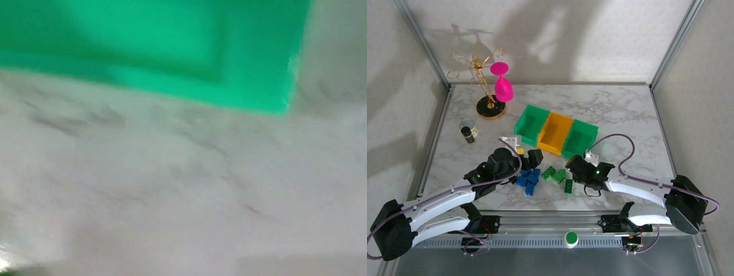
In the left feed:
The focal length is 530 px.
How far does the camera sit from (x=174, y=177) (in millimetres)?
156

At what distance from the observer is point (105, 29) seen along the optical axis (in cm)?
12.3

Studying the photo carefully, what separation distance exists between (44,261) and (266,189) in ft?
0.234

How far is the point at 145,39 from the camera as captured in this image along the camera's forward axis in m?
0.122

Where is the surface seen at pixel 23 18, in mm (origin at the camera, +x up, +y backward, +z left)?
(28, -126, 38)

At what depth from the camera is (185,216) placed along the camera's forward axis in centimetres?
15.4

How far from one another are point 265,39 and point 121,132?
63 millimetres

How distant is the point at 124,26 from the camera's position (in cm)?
12.1

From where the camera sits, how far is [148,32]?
0.121 metres

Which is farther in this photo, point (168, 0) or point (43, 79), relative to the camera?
point (43, 79)

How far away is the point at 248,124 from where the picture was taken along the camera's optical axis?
154mm

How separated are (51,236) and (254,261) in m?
0.062

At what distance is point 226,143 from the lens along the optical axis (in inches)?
6.10

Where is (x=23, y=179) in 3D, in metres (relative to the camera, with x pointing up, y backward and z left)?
(-0.013, -0.165, 0.051)

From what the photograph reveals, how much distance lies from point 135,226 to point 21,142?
4.6cm

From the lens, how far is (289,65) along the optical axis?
0.116 m

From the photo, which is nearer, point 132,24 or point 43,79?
point 132,24

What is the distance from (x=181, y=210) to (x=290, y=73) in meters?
0.057

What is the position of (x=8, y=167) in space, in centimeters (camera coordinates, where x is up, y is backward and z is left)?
(-1.0, -16.6, 5.6)

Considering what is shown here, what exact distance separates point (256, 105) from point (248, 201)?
0.121ft
